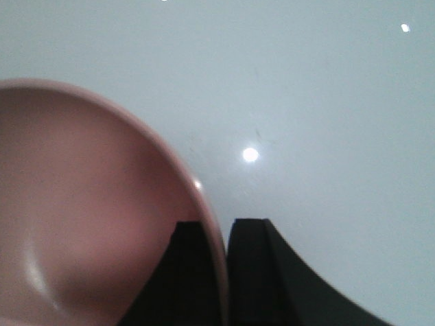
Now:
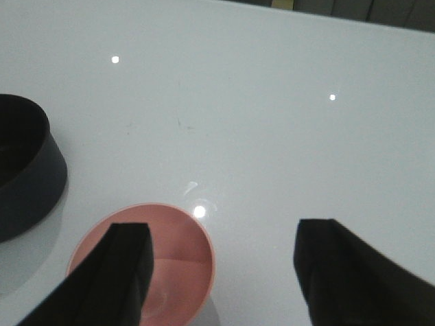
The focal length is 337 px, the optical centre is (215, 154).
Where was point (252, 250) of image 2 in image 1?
out of view
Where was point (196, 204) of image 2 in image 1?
hidden
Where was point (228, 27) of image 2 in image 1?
out of view
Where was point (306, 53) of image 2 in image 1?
out of view
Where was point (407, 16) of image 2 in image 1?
out of view
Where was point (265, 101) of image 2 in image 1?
[390, 104]
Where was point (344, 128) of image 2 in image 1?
out of view
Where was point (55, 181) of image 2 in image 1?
hidden
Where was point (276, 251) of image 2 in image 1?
out of view
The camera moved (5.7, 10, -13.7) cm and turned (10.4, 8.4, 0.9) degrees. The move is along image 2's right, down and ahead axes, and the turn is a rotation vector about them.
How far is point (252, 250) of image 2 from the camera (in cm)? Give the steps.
In image 1: out of view, so can't triangulate
Estimated depth ≈ 37.8 cm
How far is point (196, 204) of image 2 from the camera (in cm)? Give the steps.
In image 1: hidden, so can't triangulate
Estimated depth ≈ 42.0 cm
